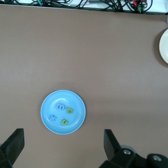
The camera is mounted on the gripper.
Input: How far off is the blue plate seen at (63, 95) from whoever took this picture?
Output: 62.2 cm
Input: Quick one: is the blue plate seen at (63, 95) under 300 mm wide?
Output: yes
